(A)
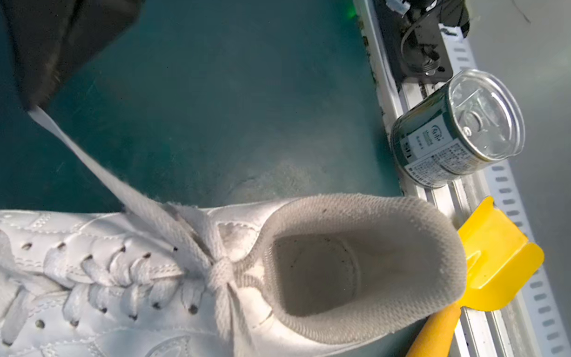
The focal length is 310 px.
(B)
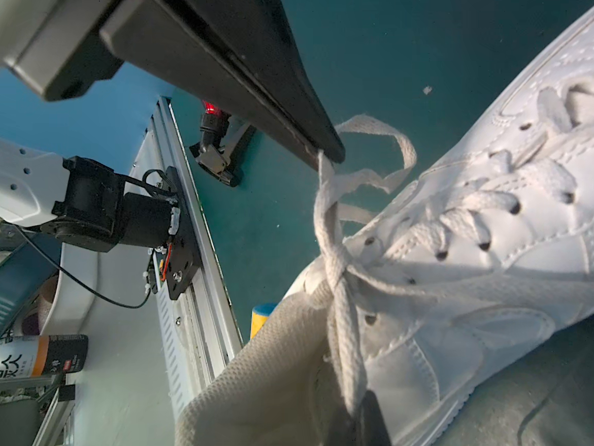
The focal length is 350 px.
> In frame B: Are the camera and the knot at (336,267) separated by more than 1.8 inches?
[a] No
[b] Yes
[b]
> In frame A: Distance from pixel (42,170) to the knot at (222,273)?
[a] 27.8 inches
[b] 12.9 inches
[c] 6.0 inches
[c]
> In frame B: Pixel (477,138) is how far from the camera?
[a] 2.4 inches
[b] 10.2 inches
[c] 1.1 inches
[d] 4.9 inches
[d]
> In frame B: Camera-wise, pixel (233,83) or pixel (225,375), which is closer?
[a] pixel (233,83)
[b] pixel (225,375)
[a]
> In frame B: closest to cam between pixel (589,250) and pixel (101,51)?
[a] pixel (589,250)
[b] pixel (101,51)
[a]
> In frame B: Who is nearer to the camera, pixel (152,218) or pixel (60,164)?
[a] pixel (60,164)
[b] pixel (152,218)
[a]
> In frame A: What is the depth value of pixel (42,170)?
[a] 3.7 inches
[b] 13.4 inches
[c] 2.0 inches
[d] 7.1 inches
[d]
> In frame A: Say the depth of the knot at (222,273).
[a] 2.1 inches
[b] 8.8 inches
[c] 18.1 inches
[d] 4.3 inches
[d]
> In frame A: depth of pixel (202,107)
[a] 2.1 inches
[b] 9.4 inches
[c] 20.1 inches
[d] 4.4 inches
[b]
